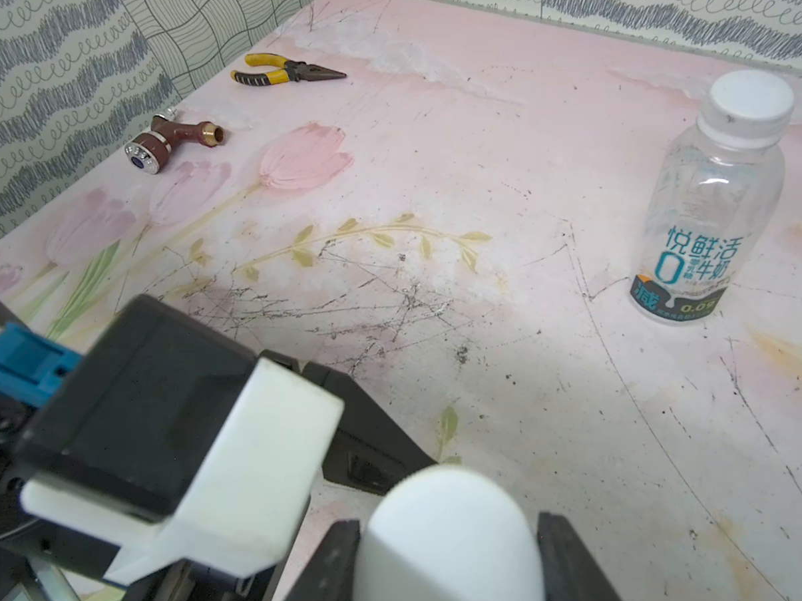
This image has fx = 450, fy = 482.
The longest side of the shorter bottle is approximately 16 cm.
The 3D distance between the white cap at [448, 574] and the shorter bottle at [711, 208] comes to 24 cm.
Looking at the shorter bottle and the white cap, the camera sits closer to the white cap.
